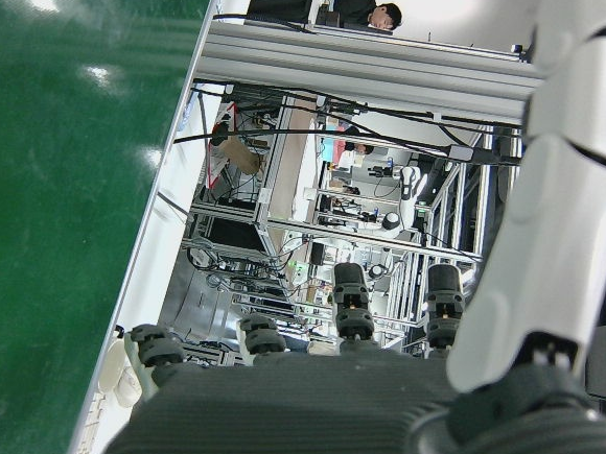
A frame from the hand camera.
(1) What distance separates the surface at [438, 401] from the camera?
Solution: 0.091 m.
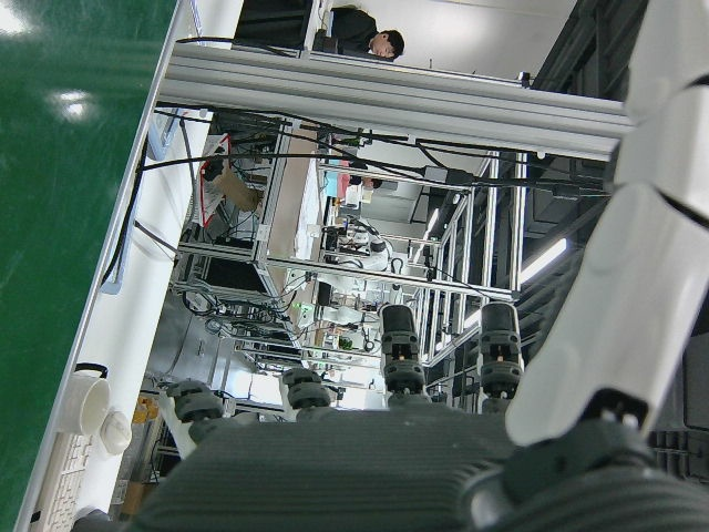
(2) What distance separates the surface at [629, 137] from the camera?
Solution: 0.089 m.
